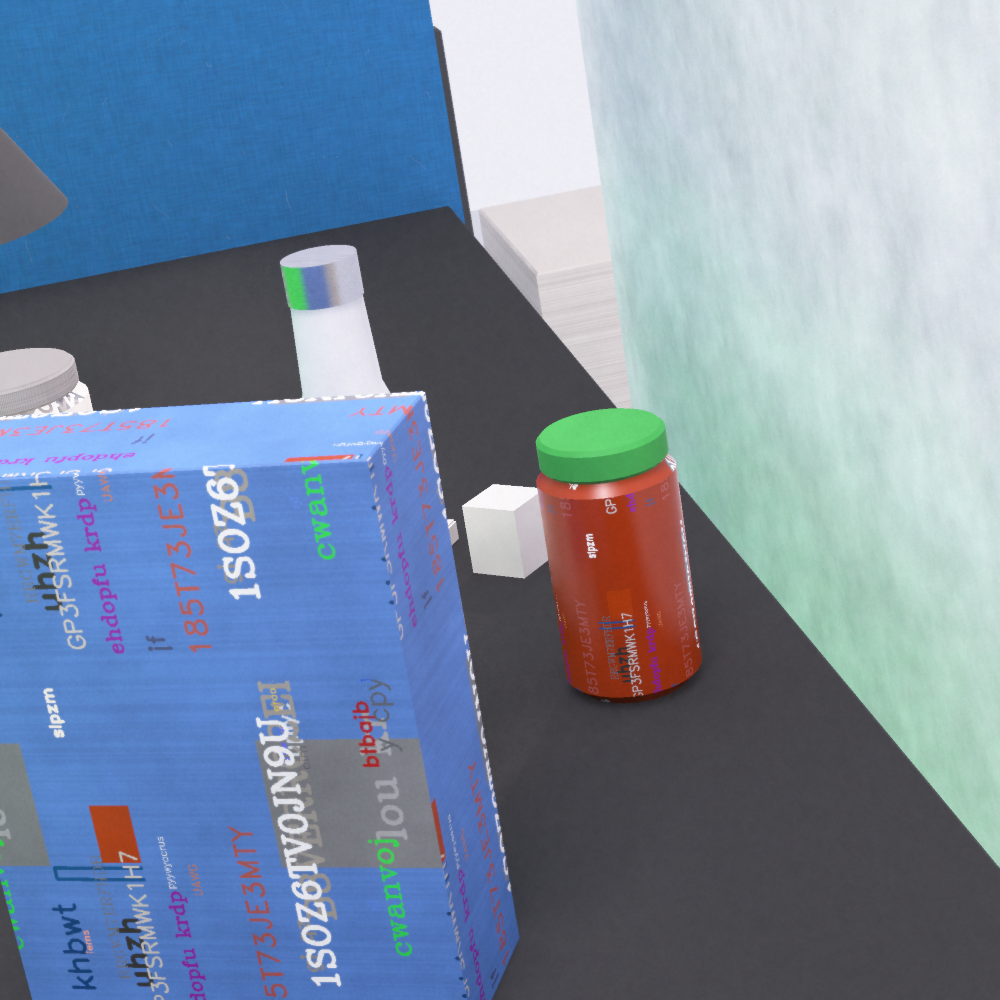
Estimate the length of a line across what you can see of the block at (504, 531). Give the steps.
Real size: about 4.8 cm
Edge pixels: (497, 485), (512, 576)
Size in pixels = sqrt((512 - 497)^2 + (576 - 485)^2) = 92 px
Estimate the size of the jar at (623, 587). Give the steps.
Real size: about 12.9 cm
Edge pixels: (596, 410), (641, 701)
Size in pixels = sqrt((641 - 596)^2 + (701 - 410)^2) = 294 px
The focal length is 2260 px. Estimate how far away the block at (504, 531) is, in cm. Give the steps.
Depth = focal length * real size / size in pixels = 2260 * 4.8 / 92 = 117.9 cm
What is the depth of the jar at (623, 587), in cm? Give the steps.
Depth = focal length * real size / size in pixels = 2260 * 12.9 / 294 = 99.2 cm
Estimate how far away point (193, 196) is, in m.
1.880
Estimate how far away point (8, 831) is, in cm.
79.2
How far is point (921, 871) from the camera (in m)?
0.832
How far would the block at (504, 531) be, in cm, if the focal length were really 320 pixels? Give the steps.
Depth = focal length * real size / size in pixels = 320 * 4.8 / 92 = 16.7 cm
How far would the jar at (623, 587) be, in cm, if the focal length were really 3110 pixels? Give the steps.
Depth = focal length * real size / size in pixels = 3110 * 12.9 / 294 = 136.5 cm
